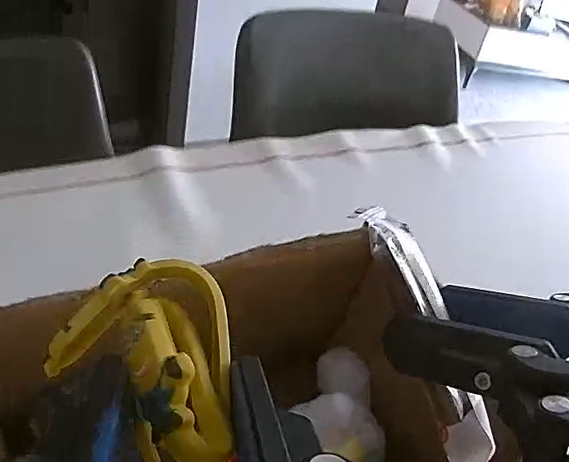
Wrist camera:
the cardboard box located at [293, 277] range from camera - 266 millimetres
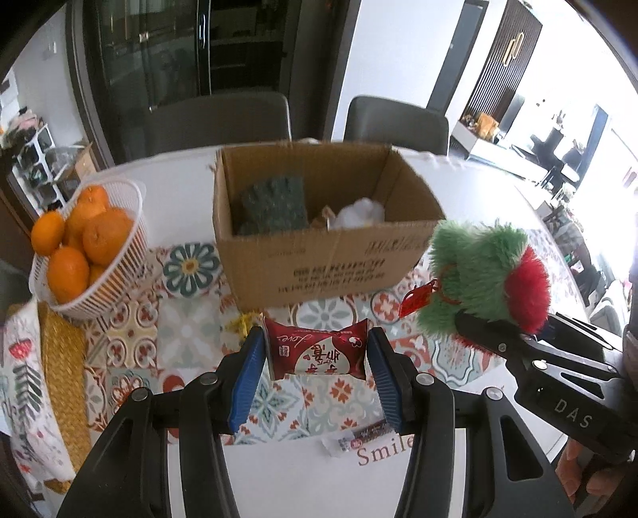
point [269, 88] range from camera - 2316 millimetres
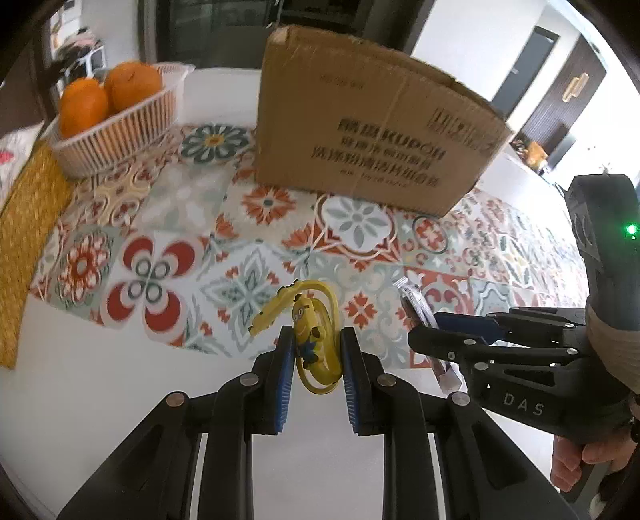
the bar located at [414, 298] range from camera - 151 millimetres
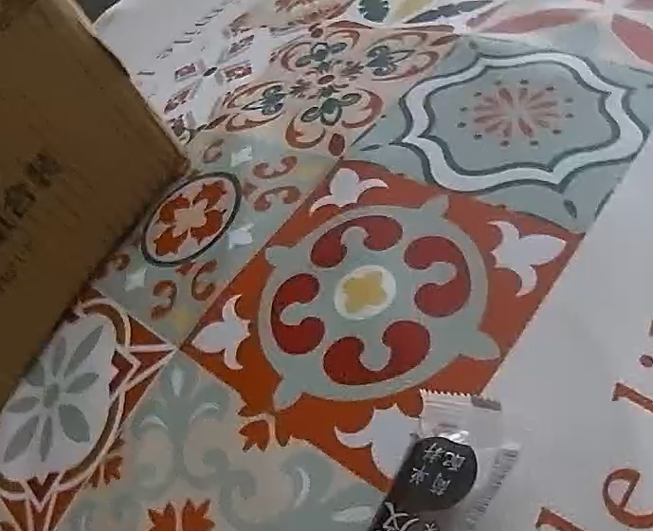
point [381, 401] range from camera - 151 millimetres
